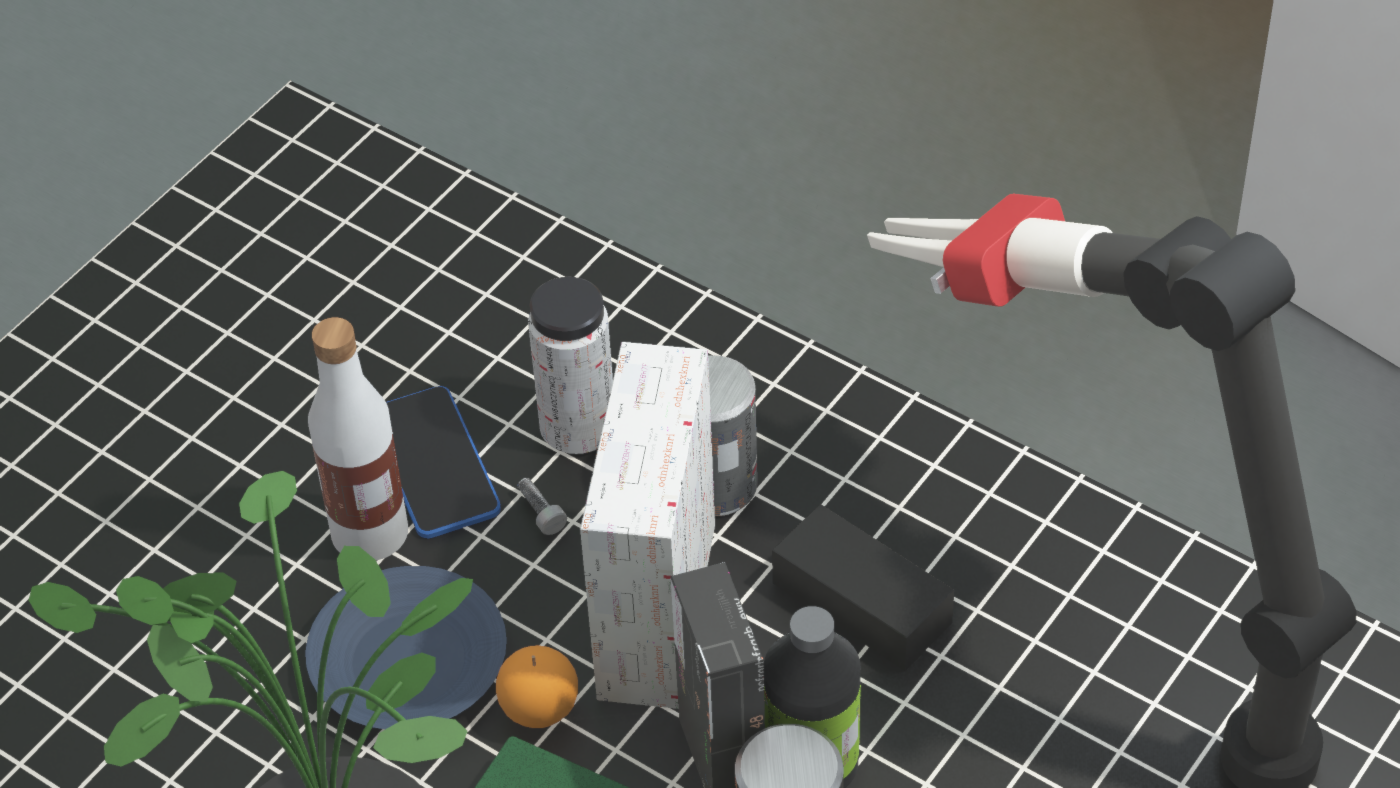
If you stretched a string from the point at (849, 588) straight to the plate near (451, 641), how long would it be? Use a full sentence.
Answer:
The segment joining the point at (849, 588) and the plate near (451, 641) has a length of 1 ft.
Is the point at (1048, 302) more in the foreground than the point at (338, 742)?
Answer:
no
If I'm looking through this camera, how far away is the jar near (570, 362)? Use a full sentence.
Answer:
From where the picture was taken, the jar near (570, 362) is about 7 ft away.
Could you check if the plate near (451, 641) is closer to the camera than 4 ft?
Answer:
no
